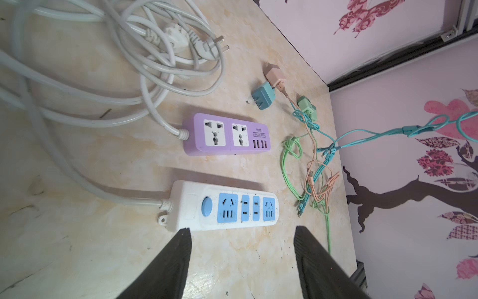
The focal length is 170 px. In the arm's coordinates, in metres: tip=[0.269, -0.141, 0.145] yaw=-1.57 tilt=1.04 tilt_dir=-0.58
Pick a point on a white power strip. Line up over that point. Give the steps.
White power strip: at (208, 207)
Where the gripper would land: (157, 222)
Error right in the image ≈ 0.046 m
Error up in the image ≈ 0.015 m
Image right, in the arm's axes = (cos(yaw), sin(yaw)) = (cos(-1.57), sin(-1.57)) = (0.001, -1.000)
Image up, in the arm's axes = (-sin(yaw), cos(yaw)) = (1.000, 0.001)
Move = error right × image right + error up × image up = 0.046 × (0.001, -1.000) + 0.015 × (1.000, 0.001) = (0.015, -0.046) m
Target = tip + move = (0.269, -0.141) + (0.015, -0.046) = (0.284, -0.187) m
Distance to move = √(0.015² + (-0.046)²) = 0.048 m
Lined up already (within 0.02 m)? 0.048 ≥ 0.02, so no
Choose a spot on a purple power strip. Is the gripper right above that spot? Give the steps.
Purple power strip: at (219, 135)
Where the gripper would land: (157, 222)
Error right in the image ≈ 0.058 m
Error up in the image ≈ 0.104 m
Image right, in the arm's axes = (cos(yaw), sin(yaw)) = (cos(-1.57), sin(-1.57)) = (0.001, -1.000)
Image up, in the arm's axes = (-sin(yaw), cos(yaw)) = (1.000, 0.001)
Move = error right × image right + error up × image up = 0.058 × (0.001, -1.000) + 0.104 × (1.000, 0.001) = (0.104, -0.058) m
Target = tip + move = (0.269, -0.141) + (0.104, -0.058) = (0.373, -0.199) m
Distance to move = √(0.104² + (-0.058)²) = 0.119 m
Lined up (within 0.02 m)? 0.119 ≥ 0.02, so no
